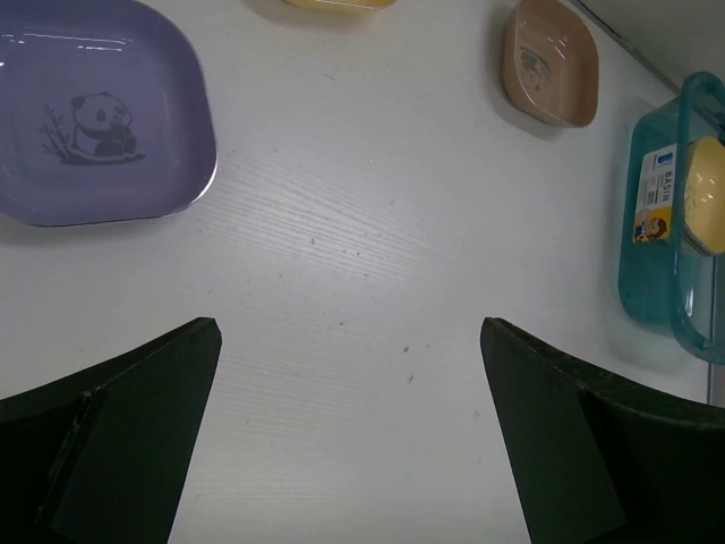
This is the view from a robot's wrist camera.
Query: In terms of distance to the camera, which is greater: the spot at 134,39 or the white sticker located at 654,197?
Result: the white sticker located at 654,197
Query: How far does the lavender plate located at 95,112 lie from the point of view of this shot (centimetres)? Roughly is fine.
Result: 29 cm
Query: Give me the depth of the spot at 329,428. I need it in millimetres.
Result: 356 mm
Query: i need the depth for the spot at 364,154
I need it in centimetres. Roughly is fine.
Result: 39 cm
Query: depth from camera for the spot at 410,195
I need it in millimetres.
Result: 413 mm
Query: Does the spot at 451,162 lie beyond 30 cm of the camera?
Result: yep
